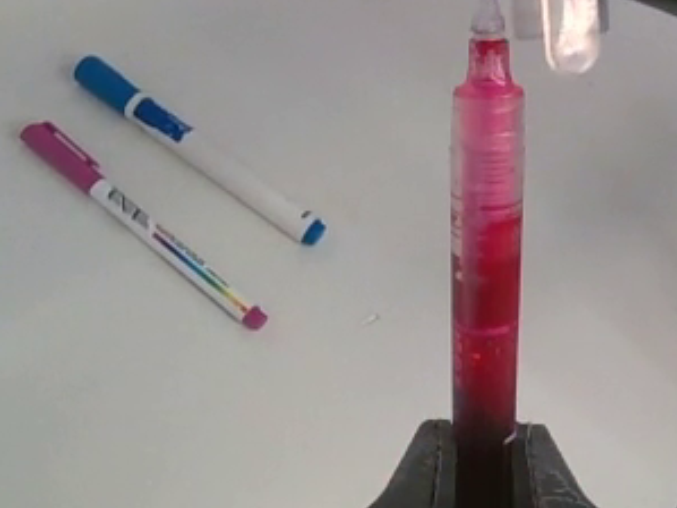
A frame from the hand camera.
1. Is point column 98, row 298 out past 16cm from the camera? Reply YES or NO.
YES.
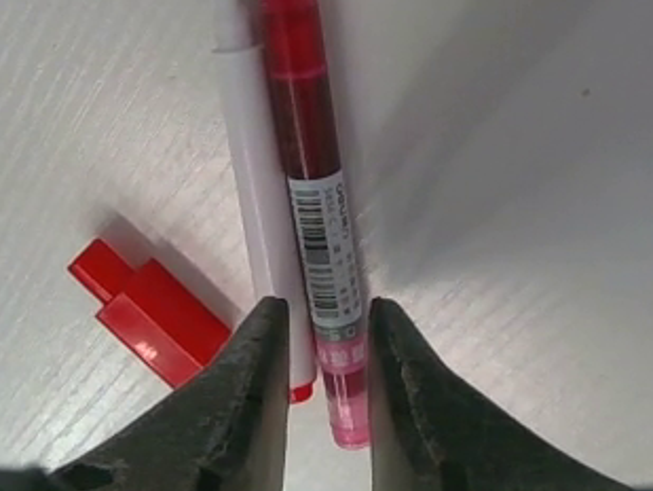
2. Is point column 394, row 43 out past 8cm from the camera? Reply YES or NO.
YES.
